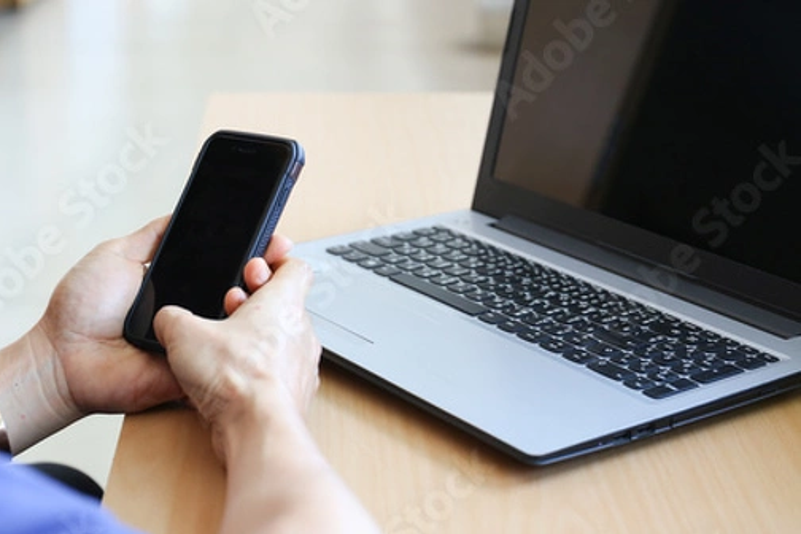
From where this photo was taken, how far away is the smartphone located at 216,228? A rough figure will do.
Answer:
Approx. 39 in
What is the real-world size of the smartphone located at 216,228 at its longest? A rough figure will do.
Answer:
Approx. 6 in
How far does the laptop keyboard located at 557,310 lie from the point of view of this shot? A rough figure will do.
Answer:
Approx. 41 in
